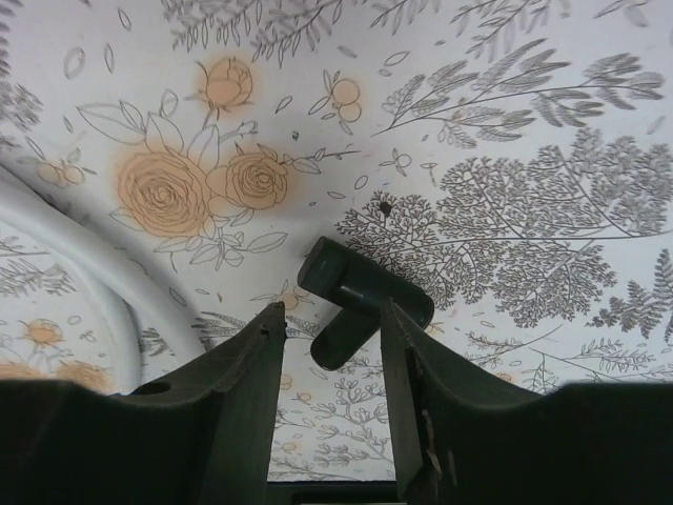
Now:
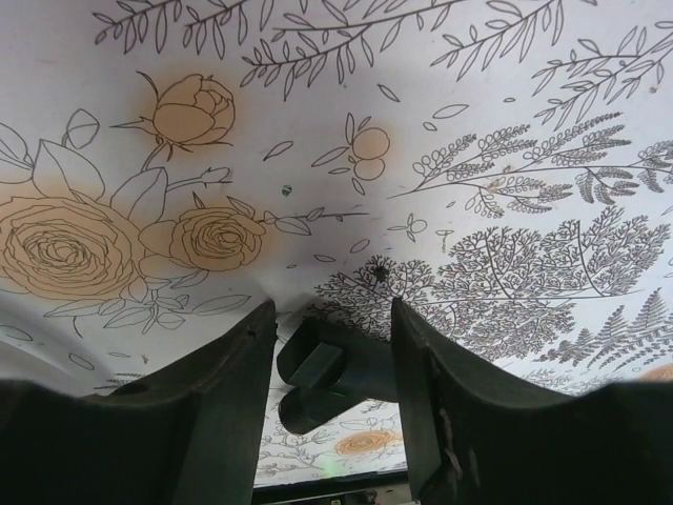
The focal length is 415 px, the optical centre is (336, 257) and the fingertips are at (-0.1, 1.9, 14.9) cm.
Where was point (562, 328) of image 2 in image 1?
[601, 280]
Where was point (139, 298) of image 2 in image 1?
[210, 235]
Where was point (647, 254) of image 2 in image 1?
[658, 181]
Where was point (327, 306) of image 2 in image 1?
[350, 245]
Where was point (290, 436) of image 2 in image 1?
[352, 406]
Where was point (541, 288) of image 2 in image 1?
[551, 226]
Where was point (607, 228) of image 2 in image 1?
[592, 153]
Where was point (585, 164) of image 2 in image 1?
[534, 89]
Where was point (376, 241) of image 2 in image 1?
[373, 177]
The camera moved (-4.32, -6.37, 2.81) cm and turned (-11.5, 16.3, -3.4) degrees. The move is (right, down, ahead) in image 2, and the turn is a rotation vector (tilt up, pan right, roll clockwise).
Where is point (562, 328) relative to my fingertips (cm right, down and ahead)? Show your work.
Same point in image 1: (601, 280)
Lens distortion: small
Corrected for the turn = (601, 280) rotated by (11.5, -16.3, 3.4) degrees = (459, 209)
Parallax in y = 209 − 328 = -119 px
Pixels from centre = 209 − 257 = -48 px
Depth = (focal length × move down − pixels from centre × move ahead) / parallax = (415 × (-6.37) − (-48) × 2.81) / (-119) = (-2643.55 − (-134.88)) / (-119) = -2508.67 / (-119) = 21.1 cm
Right of the camera = (x − centre x) × depth / focal length = (562 − 336) × 21.1 / 415 = 11.5 cm
Down from the camera = (y − centre y) × depth / focal length = (328 − 257) × 21.1 / 415 = 3.6 cm
Offset = (right, down, depth) − fingertips = (11.5, 3.6, 21.1) − (-0.1, 1.9, 14.9) = (11.6, 1.7, 6.2) cm
Is that point where the fingertips would close? no
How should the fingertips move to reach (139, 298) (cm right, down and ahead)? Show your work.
Same point in image 1: (210, 235)
Lens distortion: small
Corrected for the turn = (210, 235) rotated by (11.5, -16.3, 3.4) degrees = (61, 126)
Parallax in y = 126 − 298 = -172 px
Pixels from centre = 126 − 257 = -131 px
Depth = (focal length × move down − pixels from centre × move ahead) / parallax = (415 × (-6.37) − (-131) × 2.81) / (-172) = (-2643.55 − (-368.11)) / (-172) = -2275.44 / (-172) = 13.2 cm
Right of the camera = (x − centre x) × depth / focal length = (139 − 336) × 13.2 / 415 = -6.3 cm
Down from the camera = (y − centre y) × depth / focal length = (298 − 257) × 13.2 / 415 = 1.3 cm
Offset = (right, down, depth) − fingertips = (-6.3, 1.3, 13.2) − (-0.1, 1.9, 14.9) = (-6.2, -0.6, -1.7) cm
Is that point where the fingertips would close? no
